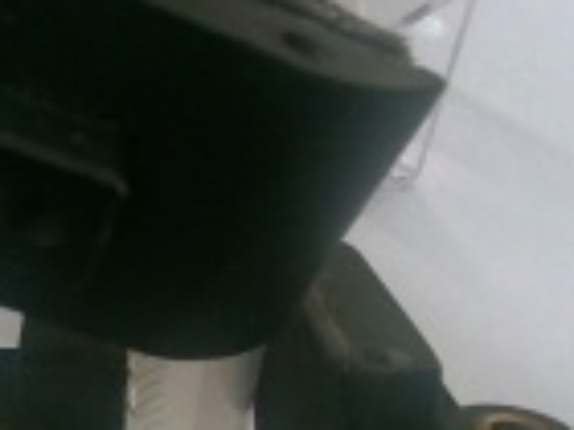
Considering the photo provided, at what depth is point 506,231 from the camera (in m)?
0.273

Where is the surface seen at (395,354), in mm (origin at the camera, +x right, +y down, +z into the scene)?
(9, 12, 80)

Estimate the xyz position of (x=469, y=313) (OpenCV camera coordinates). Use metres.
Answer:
(0.047, 0.027, 0.249)

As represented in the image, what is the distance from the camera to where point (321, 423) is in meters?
0.080

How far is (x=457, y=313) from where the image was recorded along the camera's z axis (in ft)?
0.815

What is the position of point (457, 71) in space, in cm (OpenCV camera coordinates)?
(5.6, -4.8, 32.8)

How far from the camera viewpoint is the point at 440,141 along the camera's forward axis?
0.300 metres

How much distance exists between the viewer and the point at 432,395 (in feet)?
0.260

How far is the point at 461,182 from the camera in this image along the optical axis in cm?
28.7

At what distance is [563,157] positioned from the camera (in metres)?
0.301

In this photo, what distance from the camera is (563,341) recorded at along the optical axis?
0.245m

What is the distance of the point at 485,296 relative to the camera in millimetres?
254
